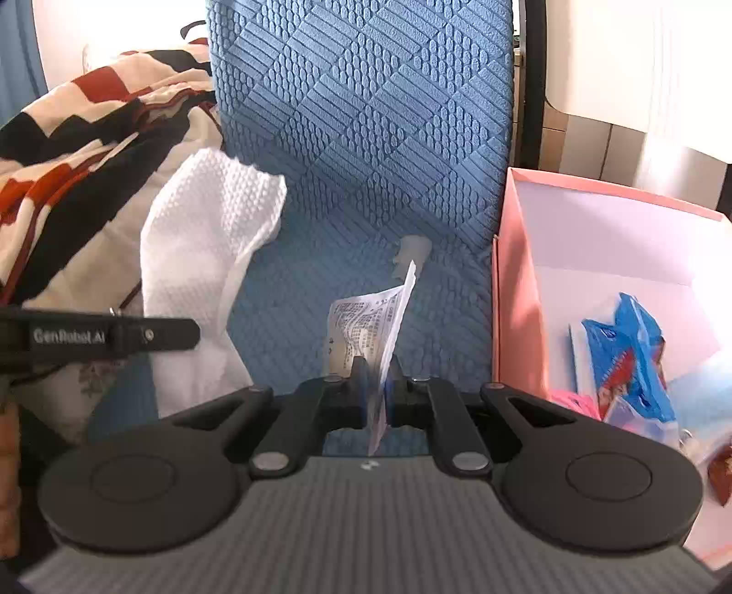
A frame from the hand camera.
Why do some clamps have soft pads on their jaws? Soft pads help the jaws grip without scratching or denting the thing being held.
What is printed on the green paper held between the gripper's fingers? The paper between the fingers is white rather than green, with small dark printing that is too hard to read.
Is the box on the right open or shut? Open at the top
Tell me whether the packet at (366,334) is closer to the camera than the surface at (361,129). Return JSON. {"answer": true}
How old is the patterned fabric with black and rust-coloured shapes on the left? The photo doesn't show how old that fabric is, so I can't tell.
